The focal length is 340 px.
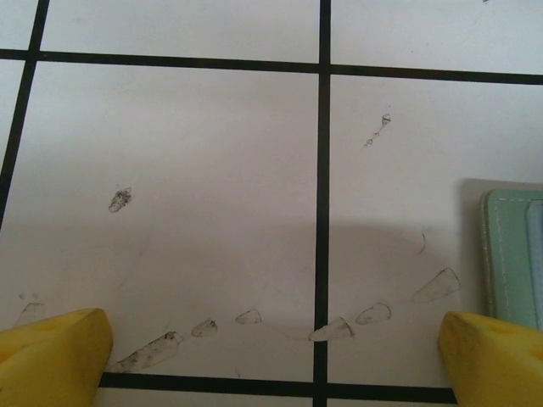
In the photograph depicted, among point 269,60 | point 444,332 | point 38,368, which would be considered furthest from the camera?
point 269,60

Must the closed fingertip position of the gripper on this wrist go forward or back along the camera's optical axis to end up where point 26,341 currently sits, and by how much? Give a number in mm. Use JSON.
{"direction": "back", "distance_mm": 22}

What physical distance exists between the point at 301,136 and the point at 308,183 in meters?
0.016

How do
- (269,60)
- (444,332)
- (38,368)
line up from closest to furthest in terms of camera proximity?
(38,368)
(444,332)
(269,60)

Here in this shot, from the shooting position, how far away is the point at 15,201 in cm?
10.3

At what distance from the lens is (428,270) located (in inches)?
3.94

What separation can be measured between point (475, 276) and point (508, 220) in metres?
0.020

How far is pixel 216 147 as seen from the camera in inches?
4.23

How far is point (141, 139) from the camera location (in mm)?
108

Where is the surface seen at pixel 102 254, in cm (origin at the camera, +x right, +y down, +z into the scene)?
(-5.0, 1.5, 10.0)

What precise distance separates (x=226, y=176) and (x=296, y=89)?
38 mm

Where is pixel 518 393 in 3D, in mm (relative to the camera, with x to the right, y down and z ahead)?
(49, 37, 66)

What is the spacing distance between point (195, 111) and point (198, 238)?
42 millimetres

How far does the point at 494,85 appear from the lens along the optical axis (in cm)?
11.3

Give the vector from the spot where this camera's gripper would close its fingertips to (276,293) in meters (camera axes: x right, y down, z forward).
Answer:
(0.000, -0.008, 0.005)

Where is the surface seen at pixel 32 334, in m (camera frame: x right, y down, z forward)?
(-0.054, 0.029, 0.075)

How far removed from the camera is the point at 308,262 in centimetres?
10.0

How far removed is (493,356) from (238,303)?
63 millimetres

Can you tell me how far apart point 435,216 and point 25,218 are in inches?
4.97

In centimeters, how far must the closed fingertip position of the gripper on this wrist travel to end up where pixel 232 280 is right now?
1.8

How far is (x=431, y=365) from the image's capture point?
0.095 meters

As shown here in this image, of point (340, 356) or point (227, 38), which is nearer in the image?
point (340, 356)

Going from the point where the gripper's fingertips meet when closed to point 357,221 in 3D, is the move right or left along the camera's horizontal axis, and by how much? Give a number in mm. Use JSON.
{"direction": "right", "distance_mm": 25}

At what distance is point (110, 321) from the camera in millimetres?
96

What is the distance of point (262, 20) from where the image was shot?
11.7 cm

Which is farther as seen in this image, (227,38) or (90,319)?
(227,38)
